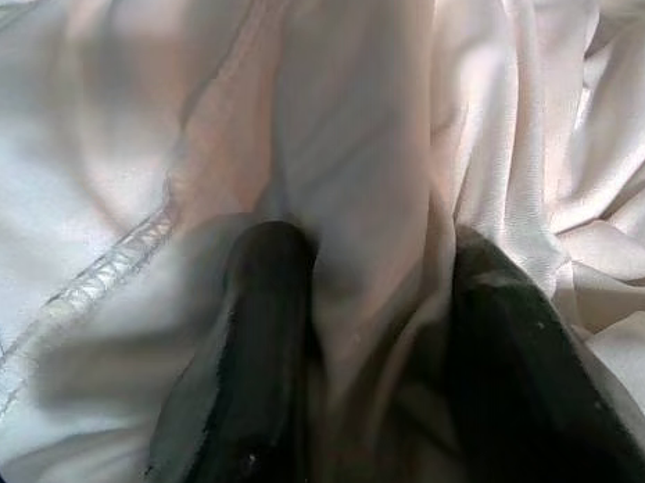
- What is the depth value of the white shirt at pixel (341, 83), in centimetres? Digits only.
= 9.2
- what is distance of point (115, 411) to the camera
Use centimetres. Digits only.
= 9.1
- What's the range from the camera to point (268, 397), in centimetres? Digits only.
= 6.1
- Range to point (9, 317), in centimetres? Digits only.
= 9.5
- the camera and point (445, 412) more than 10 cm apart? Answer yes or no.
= No.
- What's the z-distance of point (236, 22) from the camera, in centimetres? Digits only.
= 11.0
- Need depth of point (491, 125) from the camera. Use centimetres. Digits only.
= 9.4
